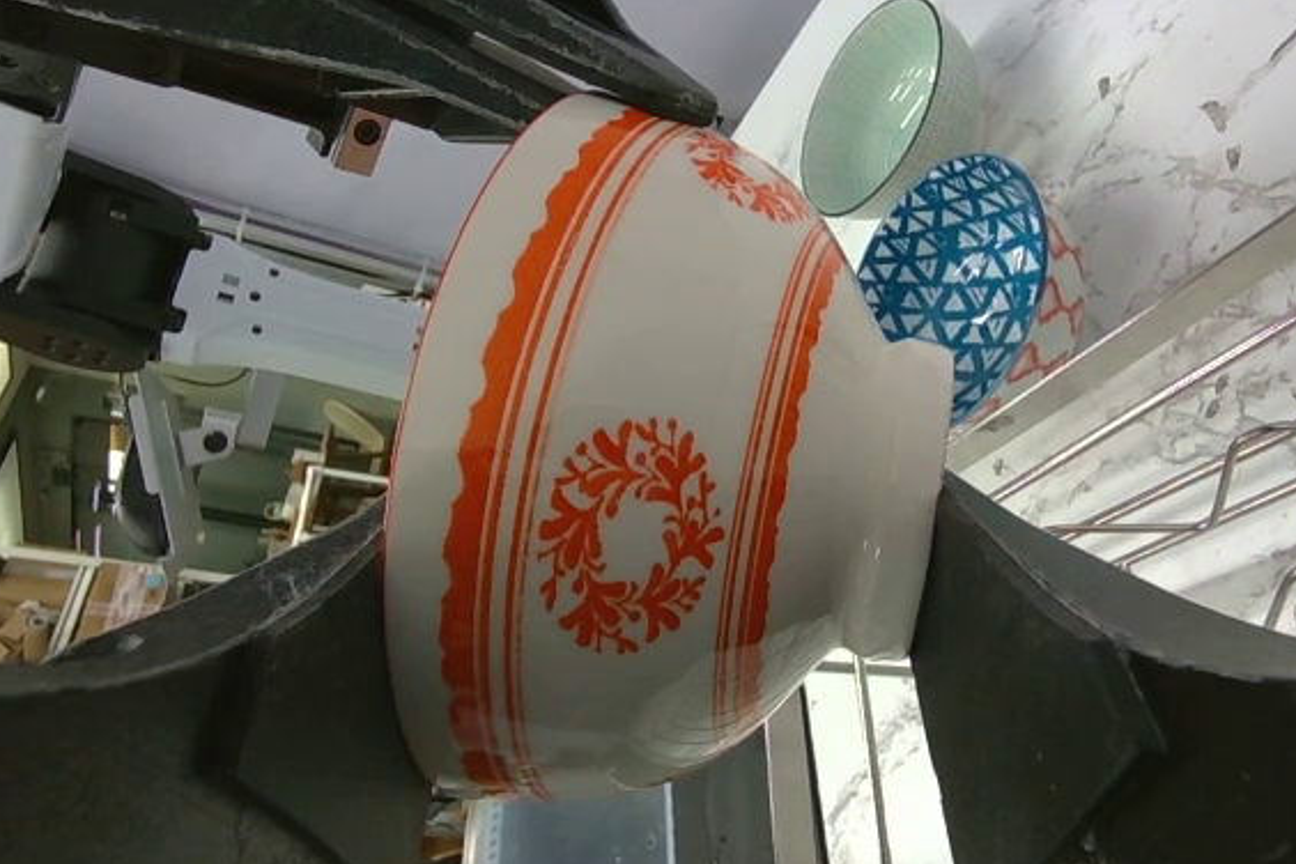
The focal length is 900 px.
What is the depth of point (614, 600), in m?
0.096
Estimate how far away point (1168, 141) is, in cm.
34.4
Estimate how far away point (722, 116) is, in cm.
80.8
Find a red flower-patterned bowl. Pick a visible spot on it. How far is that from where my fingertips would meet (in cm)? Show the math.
Where the fingertips would meet: pixel (683, 470), depth ≈ 14.9 cm
Red flower-patterned bowl: pixel (669, 467), depth ≈ 9.7 cm
Ahead = object depth − fingertip depth = 9.7 − 14.9 = -5.2 cm
Right of the fingertips ≈ -0.1 cm
Down from the fingertips ≈ -0.7 cm
Distance = √(ahead² + right² + down²) = √((-5.2)² + (-0.1)² + (-0.7)²) = 5.2 cm
